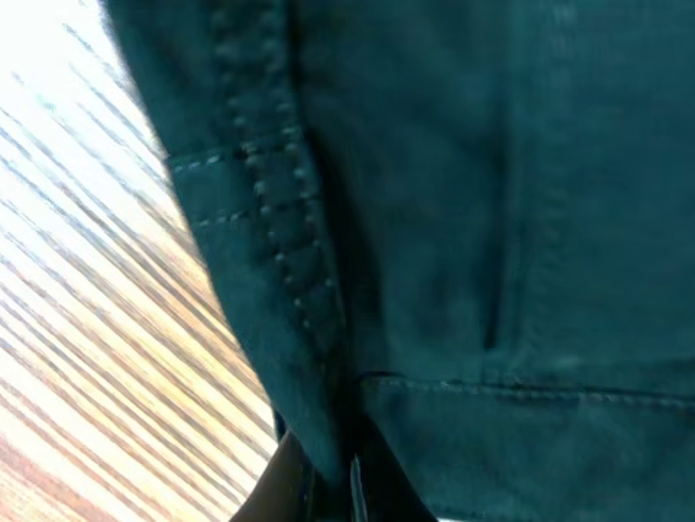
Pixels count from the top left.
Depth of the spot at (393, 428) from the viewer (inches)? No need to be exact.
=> 4
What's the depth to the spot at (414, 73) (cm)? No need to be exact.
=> 8
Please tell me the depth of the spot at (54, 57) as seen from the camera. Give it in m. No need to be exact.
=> 0.09
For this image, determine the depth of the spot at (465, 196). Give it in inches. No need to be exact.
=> 4
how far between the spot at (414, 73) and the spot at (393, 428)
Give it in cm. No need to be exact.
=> 8
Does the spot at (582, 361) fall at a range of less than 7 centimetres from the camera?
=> No.
